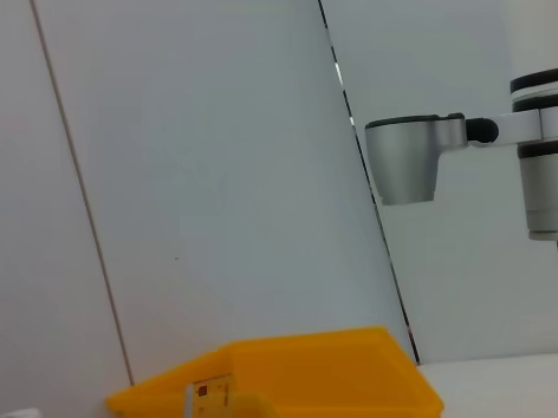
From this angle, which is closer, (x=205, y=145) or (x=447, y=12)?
(x=205, y=145)

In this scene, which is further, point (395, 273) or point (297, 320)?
point (395, 273)

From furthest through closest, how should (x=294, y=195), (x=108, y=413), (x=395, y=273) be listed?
(x=395, y=273)
(x=294, y=195)
(x=108, y=413)

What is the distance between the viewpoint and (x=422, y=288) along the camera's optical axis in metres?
0.888

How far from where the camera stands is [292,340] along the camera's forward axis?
62.0 cm

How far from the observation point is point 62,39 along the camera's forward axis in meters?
0.620

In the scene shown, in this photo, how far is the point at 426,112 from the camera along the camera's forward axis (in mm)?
843

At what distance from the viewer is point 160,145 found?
0.676 metres

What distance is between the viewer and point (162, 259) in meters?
0.655

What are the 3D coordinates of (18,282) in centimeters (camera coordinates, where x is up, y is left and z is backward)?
(-5.6, 19.7, -55.3)

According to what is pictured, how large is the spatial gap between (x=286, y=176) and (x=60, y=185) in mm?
279

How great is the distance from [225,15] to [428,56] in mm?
239

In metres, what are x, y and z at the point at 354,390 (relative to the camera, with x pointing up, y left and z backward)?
(-0.144, -0.060, -0.579)

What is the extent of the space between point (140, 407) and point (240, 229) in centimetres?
22.5

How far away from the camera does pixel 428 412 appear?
523mm

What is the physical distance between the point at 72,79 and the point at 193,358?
269 millimetres

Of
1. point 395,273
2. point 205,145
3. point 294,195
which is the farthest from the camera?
point 395,273

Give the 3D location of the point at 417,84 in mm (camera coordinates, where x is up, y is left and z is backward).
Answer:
(147, -163, -843)

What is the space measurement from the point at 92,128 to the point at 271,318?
0.869 feet

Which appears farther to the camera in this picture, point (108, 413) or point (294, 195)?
point (294, 195)

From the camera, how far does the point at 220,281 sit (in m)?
0.700

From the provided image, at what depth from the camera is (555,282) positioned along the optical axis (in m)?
0.782

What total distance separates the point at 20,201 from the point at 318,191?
0.365 meters
